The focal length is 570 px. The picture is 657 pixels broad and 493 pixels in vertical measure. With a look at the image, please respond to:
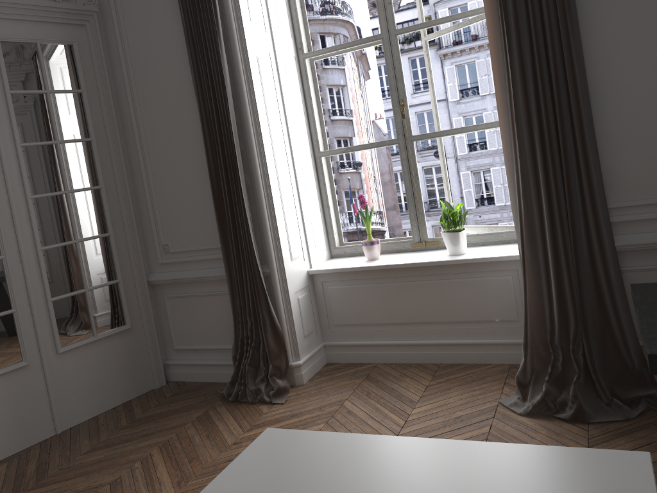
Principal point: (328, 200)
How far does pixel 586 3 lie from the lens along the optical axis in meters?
2.81

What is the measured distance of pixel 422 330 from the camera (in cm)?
376

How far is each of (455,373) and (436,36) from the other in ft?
7.82

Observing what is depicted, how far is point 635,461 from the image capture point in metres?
1.11

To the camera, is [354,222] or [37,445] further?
[354,222]

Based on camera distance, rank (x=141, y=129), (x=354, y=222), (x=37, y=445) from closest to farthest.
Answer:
(x=37, y=445) < (x=141, y=129) < (x=354, y=222)

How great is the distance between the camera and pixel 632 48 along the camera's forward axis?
108 inches

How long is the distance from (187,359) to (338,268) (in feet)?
4.40

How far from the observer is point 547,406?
9.19 feet

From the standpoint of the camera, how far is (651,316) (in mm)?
1869

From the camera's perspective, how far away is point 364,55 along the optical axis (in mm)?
6879

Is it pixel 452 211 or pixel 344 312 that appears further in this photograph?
pixel 344 312

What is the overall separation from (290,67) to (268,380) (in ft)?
7.14

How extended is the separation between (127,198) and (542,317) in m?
2.85

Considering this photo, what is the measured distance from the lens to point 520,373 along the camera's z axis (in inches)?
118

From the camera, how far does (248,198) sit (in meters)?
3.78

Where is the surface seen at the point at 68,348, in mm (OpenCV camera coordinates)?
(-1683, 958, 3677)

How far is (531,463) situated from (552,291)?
6.18ft

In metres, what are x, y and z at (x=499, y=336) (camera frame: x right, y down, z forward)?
(1.07, 0.85, 3.55)

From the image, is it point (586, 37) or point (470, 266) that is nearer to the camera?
point (586, 37)

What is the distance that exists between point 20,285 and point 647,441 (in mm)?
3487

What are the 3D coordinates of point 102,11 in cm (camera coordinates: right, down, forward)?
(-162, -136, 408)

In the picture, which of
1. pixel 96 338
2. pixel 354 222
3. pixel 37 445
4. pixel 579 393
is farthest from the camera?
pixel 354 222
